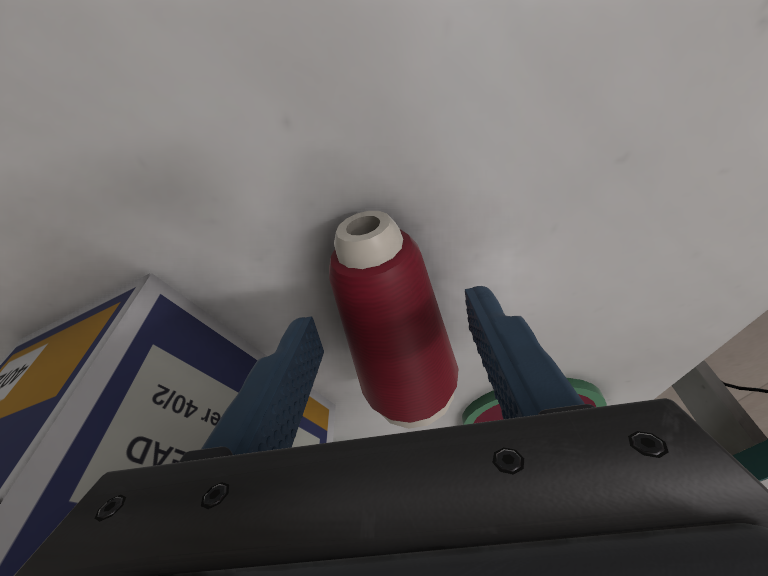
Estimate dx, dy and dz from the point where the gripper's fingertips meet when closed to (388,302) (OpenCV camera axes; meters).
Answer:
(-0.001, -0.009, -0.020)

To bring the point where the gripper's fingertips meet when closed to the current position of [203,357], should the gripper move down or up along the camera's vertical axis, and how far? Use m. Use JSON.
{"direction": "down", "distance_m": 0.022}

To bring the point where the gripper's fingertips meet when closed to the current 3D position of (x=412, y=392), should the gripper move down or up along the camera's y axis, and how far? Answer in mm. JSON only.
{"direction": "down", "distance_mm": 36}

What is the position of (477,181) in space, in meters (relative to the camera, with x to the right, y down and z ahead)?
(0.039, -0.044, 0.140)

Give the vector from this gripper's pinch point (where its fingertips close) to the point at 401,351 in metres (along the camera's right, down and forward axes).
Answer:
(0.005, 0.013, -0.004)

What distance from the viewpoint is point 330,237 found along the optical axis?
15.8cm

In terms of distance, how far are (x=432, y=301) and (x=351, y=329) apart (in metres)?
0.038

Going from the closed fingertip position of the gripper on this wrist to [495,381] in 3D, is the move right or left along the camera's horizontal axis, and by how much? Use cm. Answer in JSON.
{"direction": "right", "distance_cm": 3.2}

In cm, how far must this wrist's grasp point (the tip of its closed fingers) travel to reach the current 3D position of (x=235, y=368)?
10.6

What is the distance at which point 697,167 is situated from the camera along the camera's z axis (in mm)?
139

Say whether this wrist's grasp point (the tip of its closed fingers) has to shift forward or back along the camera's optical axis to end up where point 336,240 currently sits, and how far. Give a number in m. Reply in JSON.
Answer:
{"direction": "back", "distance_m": 0.020}

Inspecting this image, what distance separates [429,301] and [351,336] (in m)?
0.038

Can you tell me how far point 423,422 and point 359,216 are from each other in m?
0.119

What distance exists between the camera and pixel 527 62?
11.0 cm

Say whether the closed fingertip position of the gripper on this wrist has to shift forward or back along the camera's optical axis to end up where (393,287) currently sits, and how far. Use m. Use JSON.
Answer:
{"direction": "back", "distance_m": 0.023}

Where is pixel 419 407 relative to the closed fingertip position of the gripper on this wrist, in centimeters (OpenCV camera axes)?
(1.5, 4.5, 1.9)

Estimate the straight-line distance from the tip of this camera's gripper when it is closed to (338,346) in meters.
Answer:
0.079

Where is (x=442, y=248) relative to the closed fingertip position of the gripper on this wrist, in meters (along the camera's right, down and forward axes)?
(0.025, -0.034, 0.013)

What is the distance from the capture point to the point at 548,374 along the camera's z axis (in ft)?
0.283

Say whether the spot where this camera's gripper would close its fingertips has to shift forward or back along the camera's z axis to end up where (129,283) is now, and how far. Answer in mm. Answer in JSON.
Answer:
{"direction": "forward", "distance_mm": 22}
